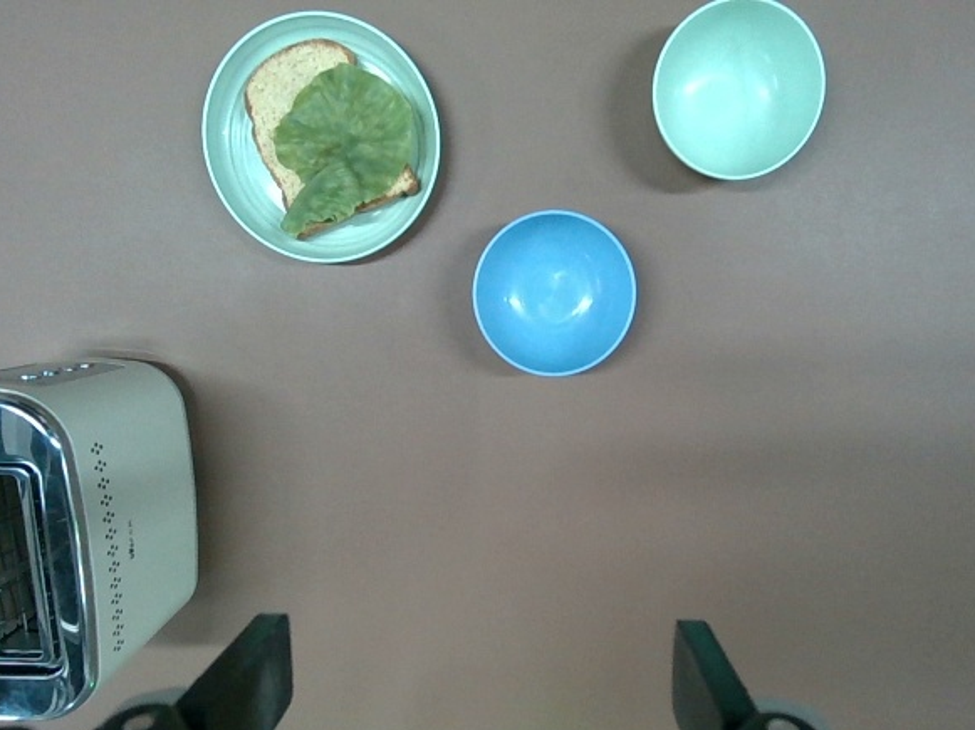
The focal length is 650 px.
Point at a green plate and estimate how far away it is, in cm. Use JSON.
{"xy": [247, 192], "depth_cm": 55.7}
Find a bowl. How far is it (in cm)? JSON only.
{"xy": [740, 67], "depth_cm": 54.4}
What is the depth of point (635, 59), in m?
0.552
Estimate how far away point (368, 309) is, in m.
0.594
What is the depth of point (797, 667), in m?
0.663
